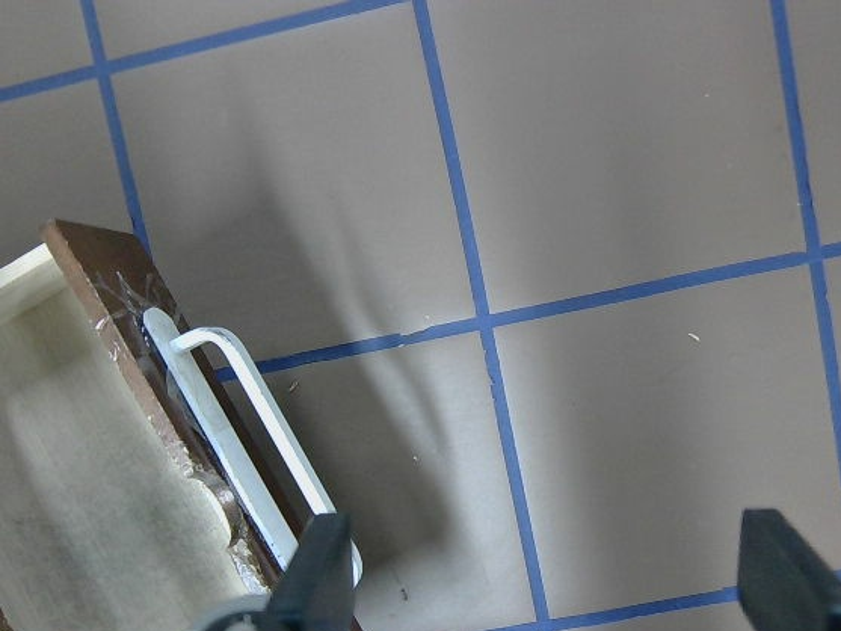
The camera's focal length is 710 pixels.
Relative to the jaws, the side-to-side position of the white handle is 7.3 in left.
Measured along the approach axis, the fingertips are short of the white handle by 8.4 in.
